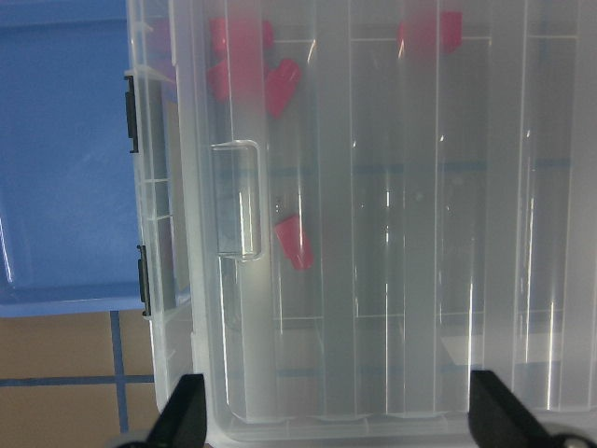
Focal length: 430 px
The distance from the camera to the spot at pixel (16, 184) is 47 centimetres.
From the lens, the spot at pixel (99, 387) is about 51 centimetres away.
The segment joining the spot at pixel (99, 387) and the spot at pixel (121, 183) has a length of 24 centimetres.
The spot at pixel (121, 183) has a depth from the camera of 47 centimetres.
